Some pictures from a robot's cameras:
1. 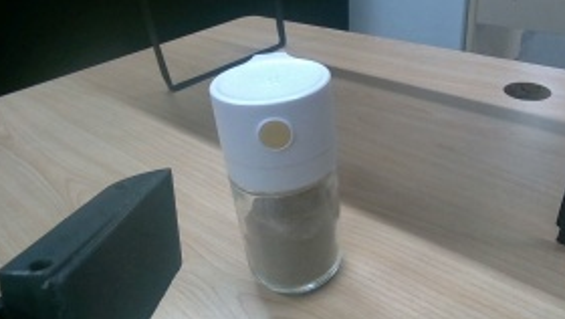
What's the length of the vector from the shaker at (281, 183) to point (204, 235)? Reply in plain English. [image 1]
About 16.2 cm, straight-line.
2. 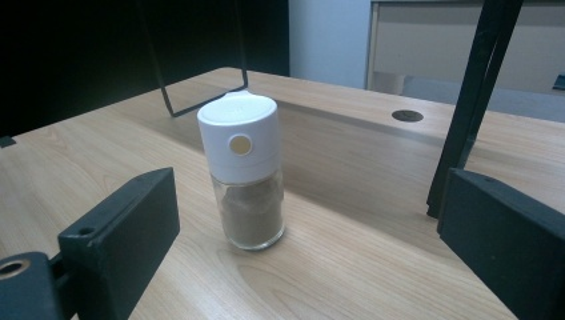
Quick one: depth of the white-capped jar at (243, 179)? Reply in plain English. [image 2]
26.9 cm.
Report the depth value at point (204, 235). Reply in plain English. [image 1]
I'd say 40.4 cm.
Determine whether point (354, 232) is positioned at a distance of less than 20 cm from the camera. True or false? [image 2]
false
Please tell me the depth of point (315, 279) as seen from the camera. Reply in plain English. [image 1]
Around 32.0 cm.
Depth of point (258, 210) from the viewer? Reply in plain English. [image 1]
28.6 cm or so.
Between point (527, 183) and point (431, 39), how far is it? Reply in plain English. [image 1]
Around 162.3 cm, point to point.
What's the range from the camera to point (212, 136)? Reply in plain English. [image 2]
Roughly 25.0 cm.
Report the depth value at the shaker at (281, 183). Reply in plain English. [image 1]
I'd estimate 26.8 cm.
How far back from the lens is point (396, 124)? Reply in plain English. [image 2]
About 58.1 cm.
